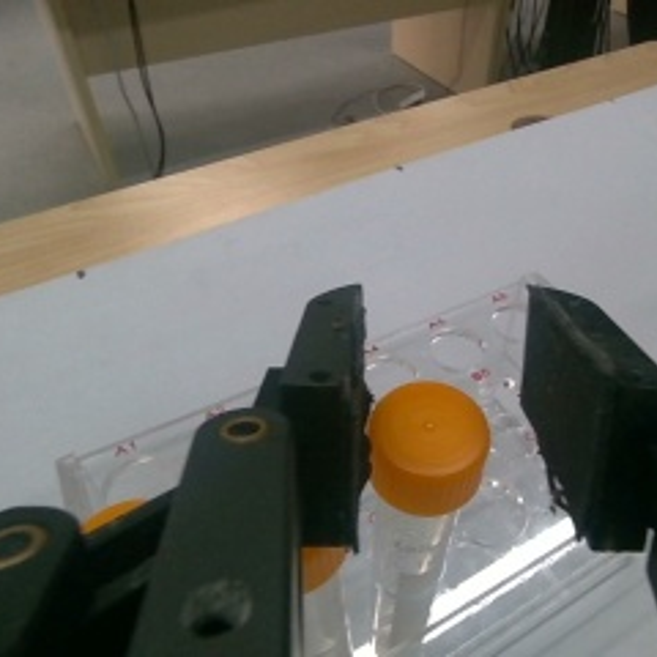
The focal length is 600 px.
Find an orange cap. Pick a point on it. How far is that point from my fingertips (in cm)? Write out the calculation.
Where the fingertips would meet: at (438, 339), depth: about 11.2 cm
Orange cap: at (428, 420), depth: about 8.6 cm
Forward = object depth - fingertip depth = 8.6 - 11.2 = -2.6 cm
Right of the fingertips: about -0.4 cm
Down from the fingertips: about 1.1 cm
Straight-line distance = sqrt(forward^2 + right^2 + down^2) = sqrt((-2.6)^2 + (-0.4)^2 + 1.1^2) = 2.9 cm
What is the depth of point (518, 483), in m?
0.15
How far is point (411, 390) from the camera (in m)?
0.09
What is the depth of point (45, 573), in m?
0.05
